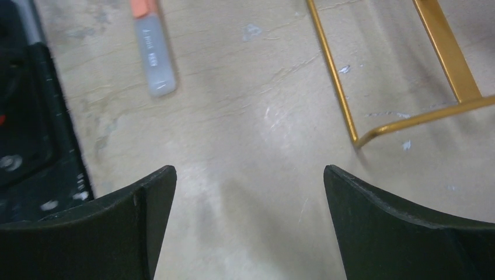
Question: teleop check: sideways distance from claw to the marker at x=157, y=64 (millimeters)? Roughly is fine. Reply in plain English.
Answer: Looks like 77 mm to the left.

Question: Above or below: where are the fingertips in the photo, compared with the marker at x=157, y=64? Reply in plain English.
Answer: The fingertips appear below the marker at x=157, y=64 in the photo.

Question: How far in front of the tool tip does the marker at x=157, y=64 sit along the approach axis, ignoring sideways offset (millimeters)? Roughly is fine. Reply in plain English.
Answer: 102 mm ahead.

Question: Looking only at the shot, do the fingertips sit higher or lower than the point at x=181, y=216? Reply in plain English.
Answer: The fingertips are higher in the shot.

